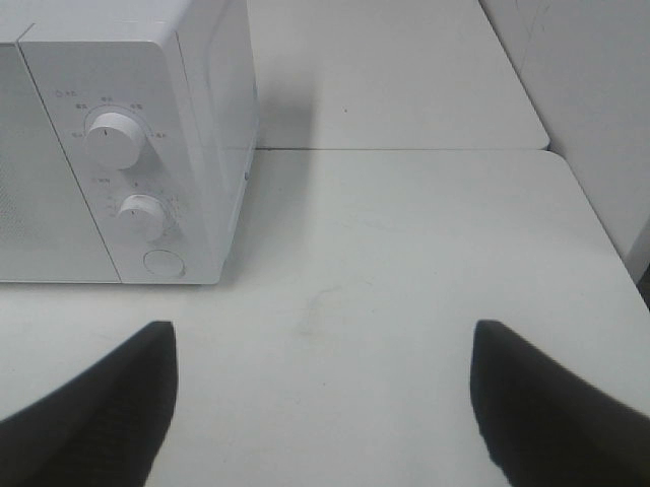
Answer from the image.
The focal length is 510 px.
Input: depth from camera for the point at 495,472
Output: Approximately 36.6 centimeters
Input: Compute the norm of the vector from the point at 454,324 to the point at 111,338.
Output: Approximately 30.7 centimeters
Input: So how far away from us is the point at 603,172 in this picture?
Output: Approximately 54.8 centimeters
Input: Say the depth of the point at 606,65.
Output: Approximately 53.6 centimeters
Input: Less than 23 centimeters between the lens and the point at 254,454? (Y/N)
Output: N
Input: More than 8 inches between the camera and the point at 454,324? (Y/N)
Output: Y
